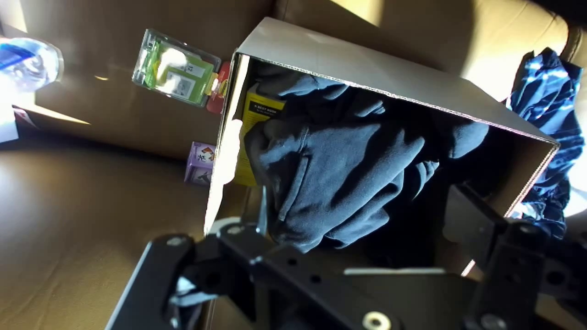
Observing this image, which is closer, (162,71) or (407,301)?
(407,301)

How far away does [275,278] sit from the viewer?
3.46 inches

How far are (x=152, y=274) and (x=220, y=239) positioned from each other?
24 millimetres

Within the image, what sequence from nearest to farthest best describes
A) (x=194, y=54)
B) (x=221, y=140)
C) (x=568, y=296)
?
(x=568, y=296) < (x=221, y=140) < (x=194, y=54)

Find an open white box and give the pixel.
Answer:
(380, 64)

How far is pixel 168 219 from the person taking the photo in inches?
22.47

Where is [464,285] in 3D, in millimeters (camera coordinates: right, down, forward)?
(46, 33, 92)

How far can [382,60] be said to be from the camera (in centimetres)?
53.7

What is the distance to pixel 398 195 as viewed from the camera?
543mm

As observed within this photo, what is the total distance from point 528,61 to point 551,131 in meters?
0.17

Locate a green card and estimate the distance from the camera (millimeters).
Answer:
[179,68], 583 millimeters

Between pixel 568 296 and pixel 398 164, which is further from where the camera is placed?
pixel 398 164

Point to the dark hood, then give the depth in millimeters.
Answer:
[339,170], 470 millimeters

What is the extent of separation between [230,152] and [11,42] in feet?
1.23

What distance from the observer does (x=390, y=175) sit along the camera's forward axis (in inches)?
18.41

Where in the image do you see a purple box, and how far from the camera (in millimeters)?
[200, 162], 659 millimeters

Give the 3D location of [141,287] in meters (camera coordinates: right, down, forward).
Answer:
(-0.040, 0.032, 0.087)

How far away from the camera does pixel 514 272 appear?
88 mm

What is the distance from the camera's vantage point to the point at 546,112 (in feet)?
2.30

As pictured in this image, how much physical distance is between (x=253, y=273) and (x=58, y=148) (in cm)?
68.2

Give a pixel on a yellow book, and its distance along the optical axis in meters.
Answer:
[259,105], 0.569 meters

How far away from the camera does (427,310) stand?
83 mm
